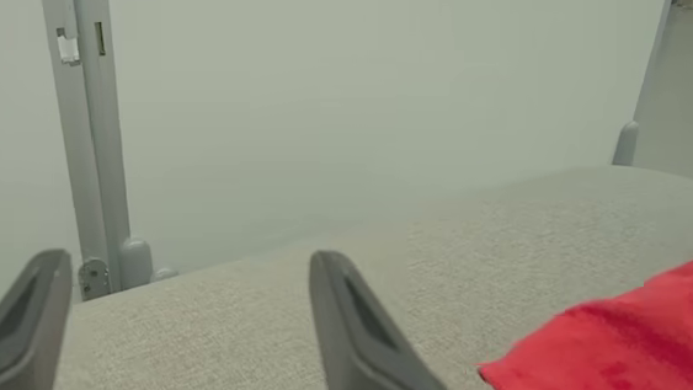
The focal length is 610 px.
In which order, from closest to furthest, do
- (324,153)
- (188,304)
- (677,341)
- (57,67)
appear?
(677,341)
(188,304)
(57,67)
(324,153)

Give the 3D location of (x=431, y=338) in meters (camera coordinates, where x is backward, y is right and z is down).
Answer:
(-0.352, 0.045, 0.079)

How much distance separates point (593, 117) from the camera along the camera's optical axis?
47.37 inches

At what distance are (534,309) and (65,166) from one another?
18.63 inches

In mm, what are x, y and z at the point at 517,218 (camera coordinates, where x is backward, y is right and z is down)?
(-532, 130, 20)

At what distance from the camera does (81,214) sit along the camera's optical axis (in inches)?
25.36

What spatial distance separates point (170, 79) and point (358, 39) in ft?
0.869

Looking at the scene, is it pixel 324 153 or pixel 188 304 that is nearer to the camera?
pixel 188 304

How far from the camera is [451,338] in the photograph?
354 mm

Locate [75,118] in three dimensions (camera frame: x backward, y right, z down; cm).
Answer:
(-60.7, -28.4, -8.5)

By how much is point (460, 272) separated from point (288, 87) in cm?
42.1

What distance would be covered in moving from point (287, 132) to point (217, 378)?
531mm

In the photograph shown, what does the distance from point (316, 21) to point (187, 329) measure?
0.519 m

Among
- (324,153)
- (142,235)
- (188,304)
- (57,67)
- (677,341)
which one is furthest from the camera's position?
(324,153)

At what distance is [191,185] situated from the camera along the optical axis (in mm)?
737

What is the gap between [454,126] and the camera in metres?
0.993

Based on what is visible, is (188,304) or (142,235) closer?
(188,304)

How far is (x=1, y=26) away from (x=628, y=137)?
1105mm

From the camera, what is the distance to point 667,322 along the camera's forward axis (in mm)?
285

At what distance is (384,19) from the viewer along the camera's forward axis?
0.837 meters

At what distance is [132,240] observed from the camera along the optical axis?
70.7 cm

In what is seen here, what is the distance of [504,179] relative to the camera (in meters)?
1.117

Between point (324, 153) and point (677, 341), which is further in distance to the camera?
point (324, 153)
